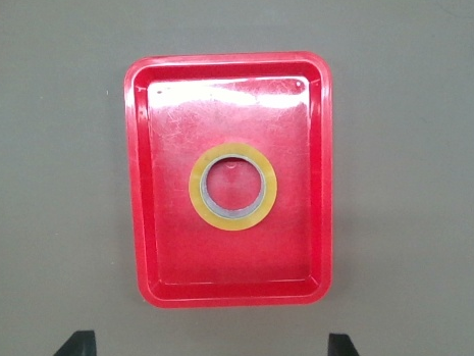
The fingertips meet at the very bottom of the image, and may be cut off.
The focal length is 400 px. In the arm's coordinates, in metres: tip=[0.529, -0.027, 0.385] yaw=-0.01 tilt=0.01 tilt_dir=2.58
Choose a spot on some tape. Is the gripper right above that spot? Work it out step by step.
Tape: at (220, 217)
Going straight down, the gripper lands at: (234, 215)
Gap right in the image ≈ -0.016 m
Gap up in the image ≈ -0.001 m
Image right, in the arm's axes = (cos(yaw), sin(yaw)) = (cos(-0.01), sin(-0.01)) = (1.000, -0.010)
Image up, in the arm's axes = (-sin(yaw), cos(yaw)) = (0.010, 1.000)
Move = gap right × image right + gap up × image up = -0.016 × (1.000, -0.010) + (-0.001) × (0.010, 1.000) = (-0.016, -0.001) m
Target = tip + move = (0.529, -0.027) + (-0.016, -0.001) = (0.513, -0.028) m
Length of the move = √((-0.016)² + (-0.001)²) = 0.016 m
Lined up (within 0.02 m)? 0.016 < 0.02, so yes
